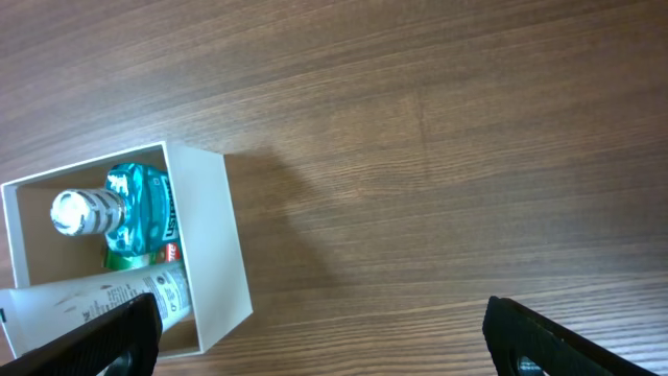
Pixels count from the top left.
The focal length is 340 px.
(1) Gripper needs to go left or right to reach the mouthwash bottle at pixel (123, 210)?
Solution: My answer: left.
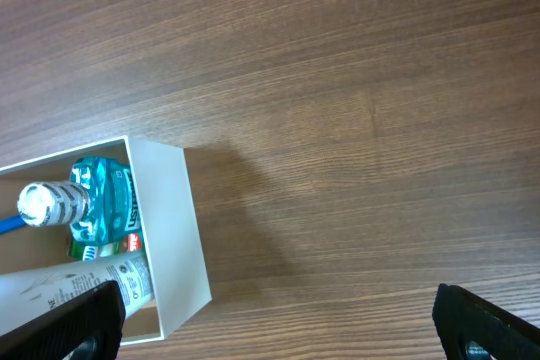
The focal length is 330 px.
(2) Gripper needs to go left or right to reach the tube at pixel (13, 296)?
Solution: My answer: left.
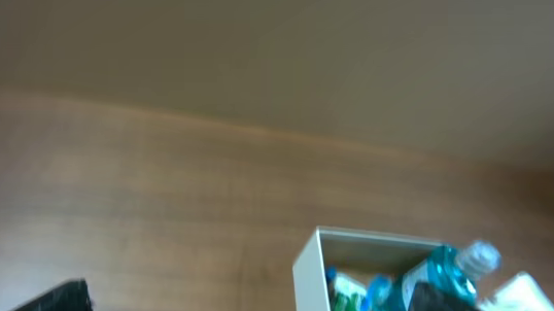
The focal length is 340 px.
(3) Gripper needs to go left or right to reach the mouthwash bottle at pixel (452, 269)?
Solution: My answer: right.
